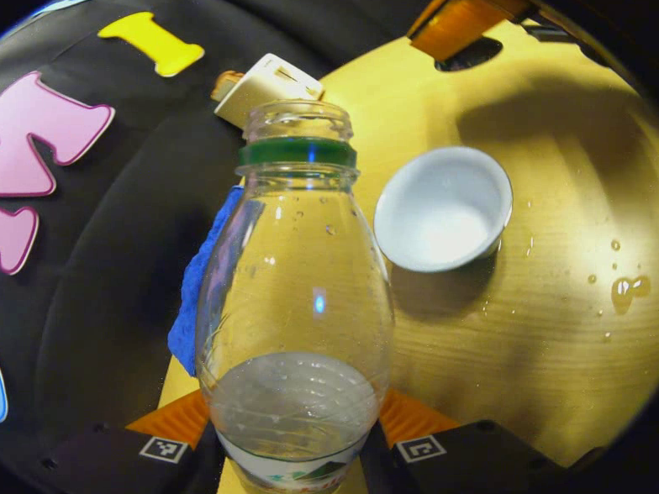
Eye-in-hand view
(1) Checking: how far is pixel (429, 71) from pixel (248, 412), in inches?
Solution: 16.4 inches
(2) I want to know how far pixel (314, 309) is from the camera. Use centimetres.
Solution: 6.7 centimetres
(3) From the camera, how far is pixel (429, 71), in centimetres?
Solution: 26.8 centimetres
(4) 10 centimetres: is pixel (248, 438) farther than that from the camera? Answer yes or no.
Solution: no
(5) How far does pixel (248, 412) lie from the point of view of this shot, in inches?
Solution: 2.5 inches
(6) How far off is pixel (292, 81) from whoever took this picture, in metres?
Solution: 0.412 metres
